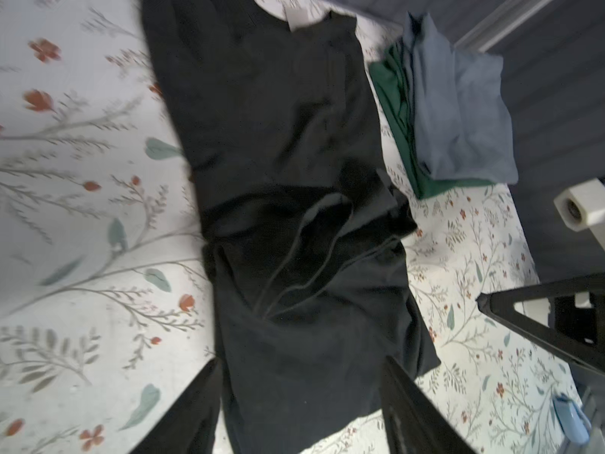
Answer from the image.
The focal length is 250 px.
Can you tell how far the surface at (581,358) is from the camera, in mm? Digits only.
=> 156
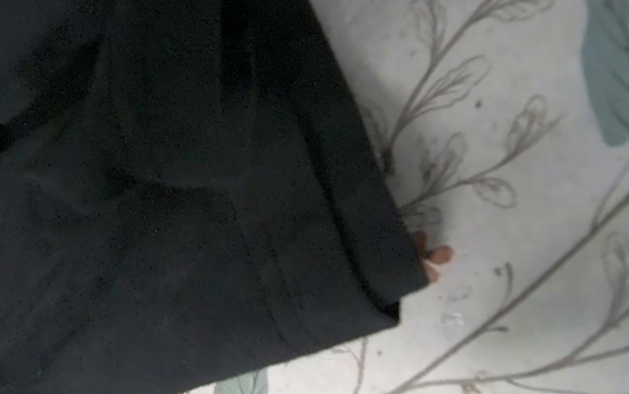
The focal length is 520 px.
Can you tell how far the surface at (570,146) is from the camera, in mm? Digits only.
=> 123
